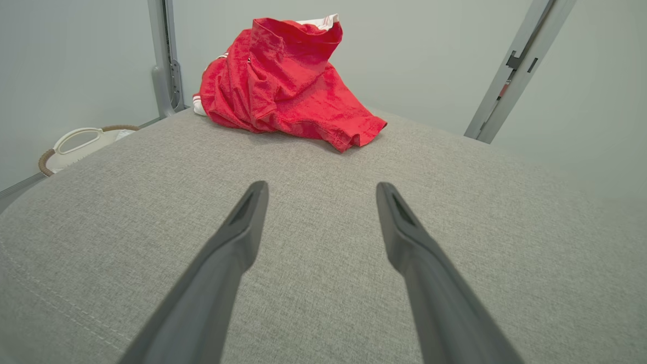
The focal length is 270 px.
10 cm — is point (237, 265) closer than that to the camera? yep
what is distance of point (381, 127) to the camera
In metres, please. 0.374 m
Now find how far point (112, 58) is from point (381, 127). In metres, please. 0.720 m
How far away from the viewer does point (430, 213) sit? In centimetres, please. 27.4 cm
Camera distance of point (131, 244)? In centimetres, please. 20.0 cm
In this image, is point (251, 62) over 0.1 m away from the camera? yep
